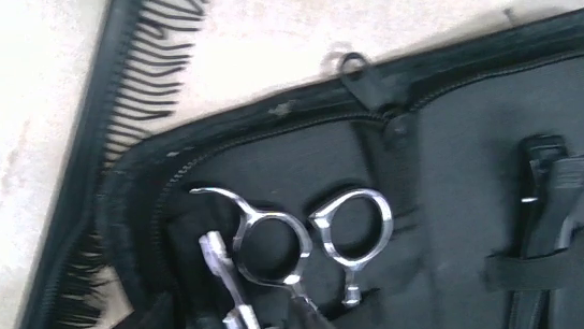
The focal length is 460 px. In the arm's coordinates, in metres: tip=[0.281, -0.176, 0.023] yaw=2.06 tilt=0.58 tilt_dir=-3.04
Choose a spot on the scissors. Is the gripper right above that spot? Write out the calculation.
Scissors: pixel (252, 215)
Where the gripper would land: (228, 298)
Offset right in the picture ≈ 0.008 m
Offset up in the picture ≈ 0.028 m
Picture right, in the arm's axes = (cos(yaw), sin(yaw)) = (cos(2.06), sin(2.06)) = (-0.470, 0.883)
Picture up, in the arm's axes = (-sin(yaw), cos(yaw)) = (-0.883, -0.470)
Move = offset right × picture right + offset up × picture up = 0.008 × (-0.470, 0.883) + 0.028 × (-0.883, -0.470) = (-0.028, -0.006) m
New position = tip + move = (0.281, -0.176) + (-0.028, -0.006) = (0.253, -0.182) m
Distance to move = √((-0.028)² + (-0.006)²) = 0.029 m
Lined up (within 0.02 m)? 0.029 ≥ 0.02, so no
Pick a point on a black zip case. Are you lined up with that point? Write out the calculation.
Black zip case: pixel (499, 129)
Where the gripper would land: (228, 298)
Offset right in the picture ≈ 0.095 m
Offset up in the picture ≈ 0.053 m
Picture right, in the arm's axes = (cos(yaw), sin(yaw)) = (cos(2.06), sin(2.06)) = (-0.470, 0.883)
Picture up, in the arm's axes = (-sin(yaw), cos(yaw)) = (-0.883, -0.470)
Move = offset right × picture right + offset up × picture up = 0.095 × (-0.470, 0.883) + 0.053 × (-0.883, -0.470) = (-0.091, 0.059) m
New position = tip + move = (0.281, -0.176) + (-0.091, 0.059) = (0.190, -0.117) m
Distance to move = √((-0.091)² + 0.059²) = 0.108 m
Lined up (within 0.02 m)? 0.108 ≥ 0.02, so no
